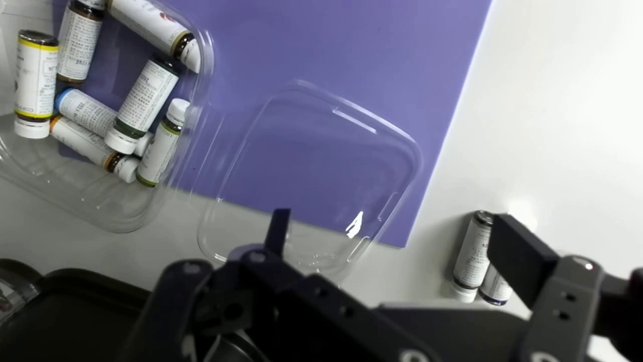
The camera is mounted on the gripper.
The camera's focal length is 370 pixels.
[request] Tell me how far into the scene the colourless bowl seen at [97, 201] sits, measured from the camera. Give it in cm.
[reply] 35.2 cm
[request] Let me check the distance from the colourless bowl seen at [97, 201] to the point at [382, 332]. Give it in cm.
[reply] 35.8 cm
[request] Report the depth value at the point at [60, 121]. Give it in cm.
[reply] 30.4 cm
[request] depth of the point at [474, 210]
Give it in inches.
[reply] 11.9 in
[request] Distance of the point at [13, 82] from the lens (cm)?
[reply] 31.5 cm
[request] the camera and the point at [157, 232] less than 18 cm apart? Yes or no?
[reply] No
